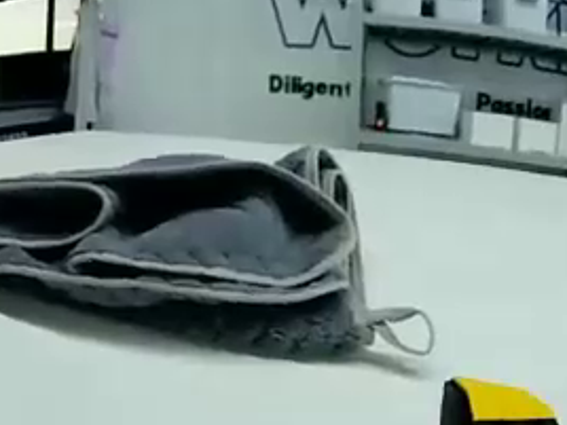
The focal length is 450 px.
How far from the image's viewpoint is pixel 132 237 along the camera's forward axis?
9.93 inches

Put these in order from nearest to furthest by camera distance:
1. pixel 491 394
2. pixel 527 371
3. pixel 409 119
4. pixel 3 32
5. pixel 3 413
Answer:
pixel 491 394, pixel 3 413, pixel 527 371, pixel 409 119, pixel 3 32

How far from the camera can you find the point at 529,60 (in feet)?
7.690

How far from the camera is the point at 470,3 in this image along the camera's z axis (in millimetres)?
1916

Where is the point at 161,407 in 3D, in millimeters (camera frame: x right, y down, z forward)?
(-47, 82, 169)

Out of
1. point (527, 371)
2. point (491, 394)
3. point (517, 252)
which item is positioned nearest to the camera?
point (491, 394)

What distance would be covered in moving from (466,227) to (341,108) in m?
2.271

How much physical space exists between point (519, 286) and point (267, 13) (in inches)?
102.55

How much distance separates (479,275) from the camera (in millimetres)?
343

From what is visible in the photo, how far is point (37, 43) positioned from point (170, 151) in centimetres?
350.6

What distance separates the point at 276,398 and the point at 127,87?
283.7 cm

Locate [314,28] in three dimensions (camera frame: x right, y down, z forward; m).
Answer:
(0.221, -1.099, 2.562)

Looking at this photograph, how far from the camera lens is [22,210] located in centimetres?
24.6

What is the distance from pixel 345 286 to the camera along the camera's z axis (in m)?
0.237

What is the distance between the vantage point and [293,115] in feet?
8.926

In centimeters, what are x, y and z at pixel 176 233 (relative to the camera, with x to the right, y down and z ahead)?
(-5.9, 1.2, 24.5)

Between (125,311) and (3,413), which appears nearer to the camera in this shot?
(3,413)

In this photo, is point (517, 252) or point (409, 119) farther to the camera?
point (409, 119)

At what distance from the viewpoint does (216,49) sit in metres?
2.607

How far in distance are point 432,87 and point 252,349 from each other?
2199 mm

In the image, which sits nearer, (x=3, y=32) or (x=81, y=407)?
(x=81, y=407)

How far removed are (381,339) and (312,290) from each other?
0.054 metres

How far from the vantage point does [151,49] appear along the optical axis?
8.586ft
